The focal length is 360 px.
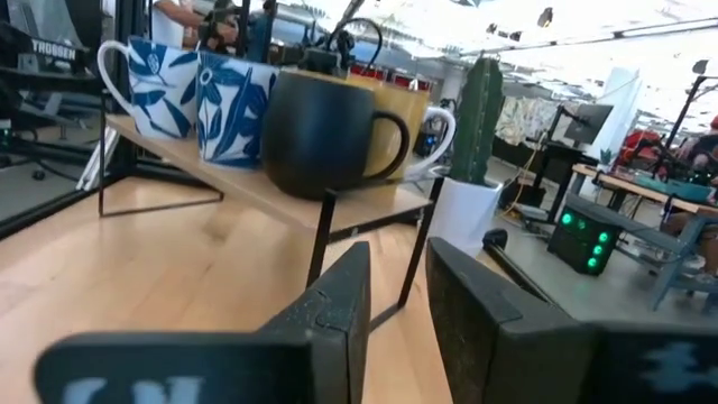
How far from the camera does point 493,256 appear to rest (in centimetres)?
70.1

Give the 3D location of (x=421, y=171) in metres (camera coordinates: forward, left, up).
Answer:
(0.409, -0.072, 0.036)

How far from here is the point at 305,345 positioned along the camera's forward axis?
0.034 metres

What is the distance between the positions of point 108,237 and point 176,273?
4.92 inches

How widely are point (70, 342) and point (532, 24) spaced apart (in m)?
5.725

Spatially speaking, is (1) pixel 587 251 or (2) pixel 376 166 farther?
(1) pixel 587 251

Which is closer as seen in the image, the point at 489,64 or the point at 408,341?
the point at 408,341

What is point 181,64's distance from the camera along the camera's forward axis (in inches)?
15.03

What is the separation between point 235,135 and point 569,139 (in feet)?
13.349

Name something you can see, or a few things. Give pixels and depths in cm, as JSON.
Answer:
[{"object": "shelf", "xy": [221, 173], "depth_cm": 35.0}]

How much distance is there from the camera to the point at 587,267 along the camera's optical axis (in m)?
3.148

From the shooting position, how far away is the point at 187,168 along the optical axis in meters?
0.365

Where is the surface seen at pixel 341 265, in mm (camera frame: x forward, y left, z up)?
(87, 4, -15)

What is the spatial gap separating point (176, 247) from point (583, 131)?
4072 mm

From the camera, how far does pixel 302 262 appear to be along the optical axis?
0.522 meters

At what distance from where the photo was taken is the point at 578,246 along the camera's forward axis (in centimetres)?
319.6

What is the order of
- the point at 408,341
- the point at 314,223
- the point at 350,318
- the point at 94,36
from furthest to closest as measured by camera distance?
the point at 94,36, the point at 408,341, the point at 314,223, the point at 350,318

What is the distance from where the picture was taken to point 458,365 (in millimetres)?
80
